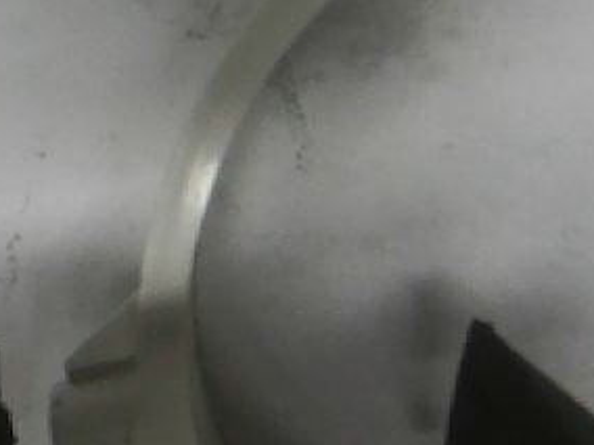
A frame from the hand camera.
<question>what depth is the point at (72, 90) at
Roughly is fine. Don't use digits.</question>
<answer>Thirteen centimetres</answer>
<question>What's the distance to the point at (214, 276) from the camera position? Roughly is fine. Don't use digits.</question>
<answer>Fourteen centimetres</answer>
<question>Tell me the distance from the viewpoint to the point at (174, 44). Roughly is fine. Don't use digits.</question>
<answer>Thirteen centimetres</answer>
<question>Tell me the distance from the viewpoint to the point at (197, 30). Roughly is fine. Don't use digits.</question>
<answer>Thirteen centimetres</answer>
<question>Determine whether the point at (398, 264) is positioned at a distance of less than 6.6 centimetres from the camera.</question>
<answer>Nope</answer>
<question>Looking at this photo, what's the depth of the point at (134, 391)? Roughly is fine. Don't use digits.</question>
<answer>Thirteen centimetres</answer>
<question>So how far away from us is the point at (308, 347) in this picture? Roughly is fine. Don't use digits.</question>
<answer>Fourteen centimetres</answer>
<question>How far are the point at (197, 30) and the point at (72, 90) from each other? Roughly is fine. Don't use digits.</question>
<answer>Two centimetres</answer>
